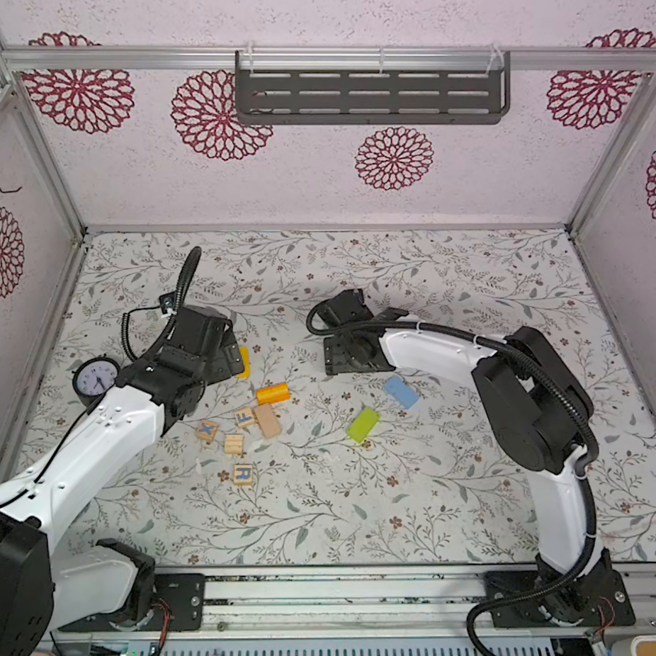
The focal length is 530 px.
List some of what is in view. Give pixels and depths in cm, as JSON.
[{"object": "lime green wood block", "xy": [359, 430], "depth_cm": 92.0}]
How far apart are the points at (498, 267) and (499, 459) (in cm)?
44.6
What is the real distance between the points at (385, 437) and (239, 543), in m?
0.295
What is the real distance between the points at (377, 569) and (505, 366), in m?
0.433
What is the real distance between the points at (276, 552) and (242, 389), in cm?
28.5
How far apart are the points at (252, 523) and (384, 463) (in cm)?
23.6
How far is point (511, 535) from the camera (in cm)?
81.7
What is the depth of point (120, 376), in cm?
59.3
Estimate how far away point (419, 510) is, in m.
0.842
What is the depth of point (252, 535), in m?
0.818
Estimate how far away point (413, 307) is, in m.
1.098
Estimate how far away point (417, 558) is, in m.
0.796
